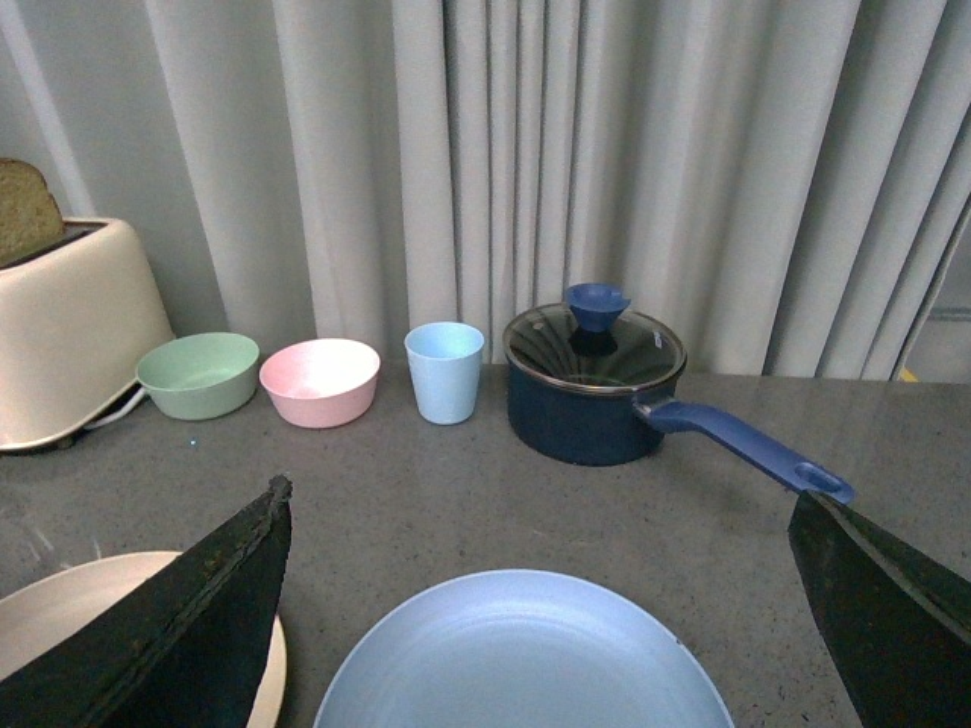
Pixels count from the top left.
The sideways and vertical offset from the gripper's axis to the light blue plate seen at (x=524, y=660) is 15 mm right and 267 mm down.
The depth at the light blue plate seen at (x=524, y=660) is 368 mm.
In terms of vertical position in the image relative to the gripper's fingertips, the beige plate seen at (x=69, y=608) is further down.
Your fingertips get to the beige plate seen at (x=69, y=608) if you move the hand 274 mm left, 252 mm down and 177 mm forward.
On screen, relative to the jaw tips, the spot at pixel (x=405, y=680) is lower.
